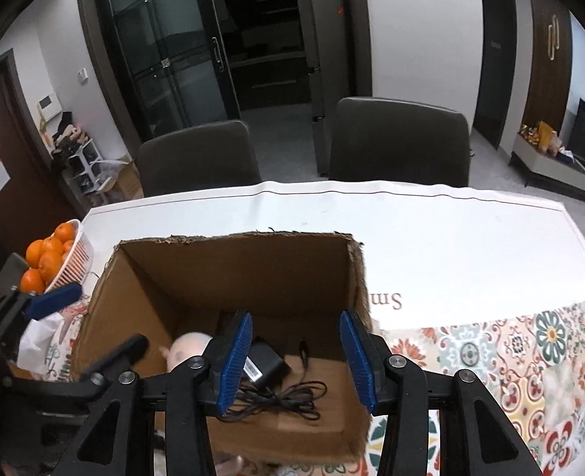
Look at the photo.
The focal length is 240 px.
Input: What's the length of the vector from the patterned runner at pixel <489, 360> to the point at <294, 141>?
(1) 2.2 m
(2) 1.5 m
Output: (1) 2.2 m
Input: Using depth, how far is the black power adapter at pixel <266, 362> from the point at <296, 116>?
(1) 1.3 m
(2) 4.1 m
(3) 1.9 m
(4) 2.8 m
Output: (4) 2.8 m
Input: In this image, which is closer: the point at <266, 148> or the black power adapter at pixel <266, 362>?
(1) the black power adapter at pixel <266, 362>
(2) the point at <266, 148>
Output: (1) the black power adapter at pixel <266, 362>
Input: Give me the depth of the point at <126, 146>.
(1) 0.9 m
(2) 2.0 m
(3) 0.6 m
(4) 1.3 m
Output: (4) 1.3 m
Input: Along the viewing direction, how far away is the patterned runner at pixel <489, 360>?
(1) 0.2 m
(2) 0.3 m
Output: (1) 0.2 m
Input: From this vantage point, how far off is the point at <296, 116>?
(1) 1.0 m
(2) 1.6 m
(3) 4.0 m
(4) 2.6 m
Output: (4) 2.6 m
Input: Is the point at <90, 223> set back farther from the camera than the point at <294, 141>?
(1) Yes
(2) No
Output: (2) No
